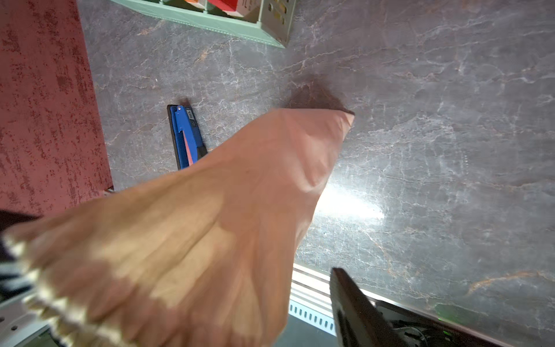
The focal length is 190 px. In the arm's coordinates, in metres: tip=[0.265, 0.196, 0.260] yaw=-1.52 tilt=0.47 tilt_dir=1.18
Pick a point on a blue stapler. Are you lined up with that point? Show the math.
Blue stapler: at (185, 135)
Where the gripper would land: (291, 251)
Offset right in the image ≈ -0.303 m
Offset up in the image ≈ 0.032 m
Image right, in the arm's axes = (cos(yaw), sin(yaw)) = (cos(-1.52), sin(-1.52)) = (0.051, -0.999)
Image up, in the arm's axes = (-sin(yaw), cos(yaw)) = (0.999, 0.051)
Move = offset right * image right + offset up * image up = -0.303 * (0.051, -0.999) + 0.032 * (0.999, 0.051) = (0.017, 0.304) m
Target = tip + move = (0.265, 0.196) + (0.017, 0.304) = (0.282, 0.500) m
Distance to move = sqrt(0.017^2 + 0.304^2) = 0.304 m
Lined up (within 0.02 m)? 0.304 >= 0.02, so no
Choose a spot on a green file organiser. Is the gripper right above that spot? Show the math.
Green file organiser: at (210, 21)
Where the gripper would land: (291, 251)
Offset right in the image ≈ -0.178 m
Offset up in the image ≈ 0.186 m
Image right, in the arm's axes = (cos(yaw), sin(yaw)) = (cos(-1.52), sin(-1.52)) = (0.051, -0.999)
Image up, in the arm's axes = (-sin(yaw), cos(yaw)) = (0.999, 0.051)
Move = offset right * image right + offset up * image up = -0.178 * (0.051, -0.999) + 0.186 * (0.999, 0.051) = (0.177, 0.187) m
Target = tip + move = (0.265, 0.196) + (0.177, 0.187) = (0.442, 0.383) m
Distance to move = sqrt(0.177^2 + 0.187^2) = 0.257 m
Lined up (within 0.02 m)? 0.257 >= 0.02, so no
